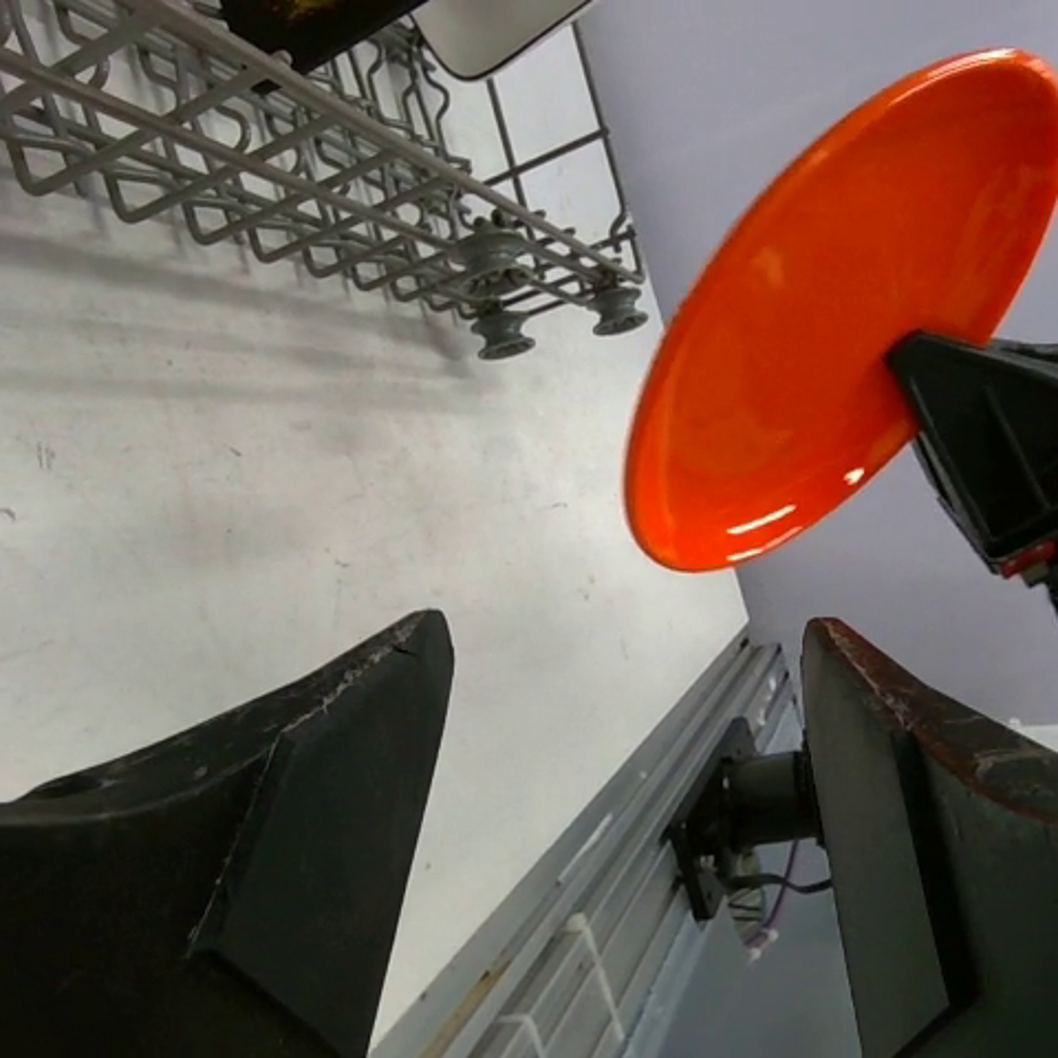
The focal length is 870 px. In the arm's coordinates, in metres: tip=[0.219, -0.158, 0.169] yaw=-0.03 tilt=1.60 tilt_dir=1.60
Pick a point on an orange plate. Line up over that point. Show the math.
Orange plate: at (907, 225)
Going straight down, the gripper lands at: (7, 798)
Error right in the picture ≈ 0.020 m
Error up in the picture ≈ 0.127 m
Picture right, in the arm's axes = (cos(yaw), sin(yaw)) = (cos(-0.03), sin(-0.03)) = (1.000, -0.030)
Picture up, in the arm's axes = (-sin(yaw), cos(yaw)) = (0.030, 1.000)
Move = error right × picture right + error up × picture up = 0.020 × (1.000, -0.030) + 0.127 × (0.030, 1.000) = (0.024, 0.126) m
Target = tip + move = (0.219, -0.158) + (0.024, 0.126) = (0.243, -0.032) m
Length of the move = √(0.024² + 0.126²) = 0.128 m
Lined up already (within 0.02 m)? 0.128 ≥ 0.02, so no
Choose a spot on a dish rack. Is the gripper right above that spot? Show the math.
Dish rack: at (157, 89)
Going straight down, the gripper lands at: (7, 798)
Error right in the picture ≈ -0.079 m (measured in the arm's xy plane; from this camera angle, the point appears right of the landing spot)
Error up in the picture ≈ 0.219 m
Picture right, in the arm's axes = (cos(yaw), sin(yaw)) = (cos(-0.03), sin(-0.03)) = (1.000, -0.030)
Picture up, in the arm's axes = (-sin(yaw), cos(yaw)) = (0.030, 1.000)
Move = error right × picture right + error up × picture up = -0.079 × (1.000, -0.030) + 0.219 × (0.030, 1.000) = (-0.072, 0.221) m
Target = tip + move = (0.219, -0.158) + (-0.072, 0.221) = (0.147, 0.063) m
Length of the move = √((-0.072)² + 0.221²) = 0.232 m
Lined up (within 0.02 m)? 0.232 ≥ 0.02, so no
